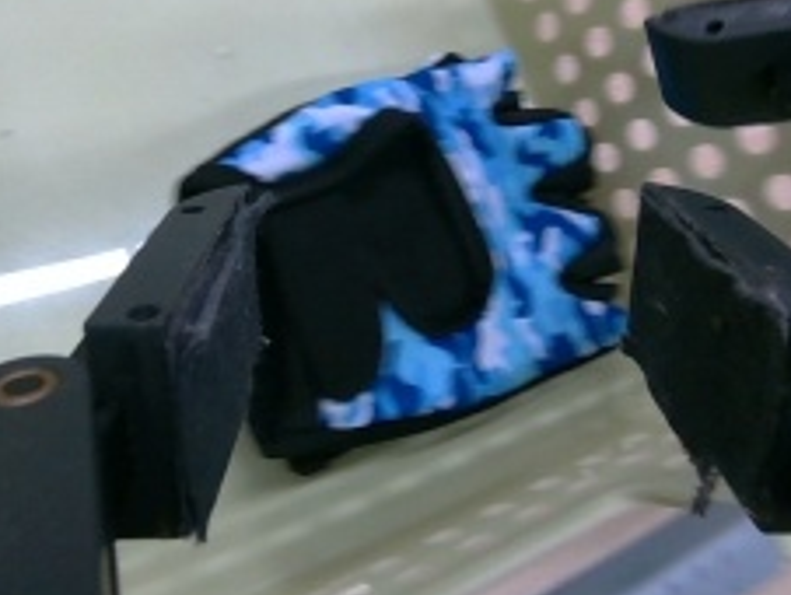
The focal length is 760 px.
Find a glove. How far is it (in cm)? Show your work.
Location: (435, 246)
Edge pixels: (360, 84), (460, 416)
Size in the image = sqrt((460 - 360)^2 + (416 - 84)^2) = 347 px
Real size: about 8.3 cm
Distance = focal length * real size / size in the image = 760 * 8.3 / 347 = 18.2 cm
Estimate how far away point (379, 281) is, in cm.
17.5
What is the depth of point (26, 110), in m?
0.189
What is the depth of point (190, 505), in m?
0.071
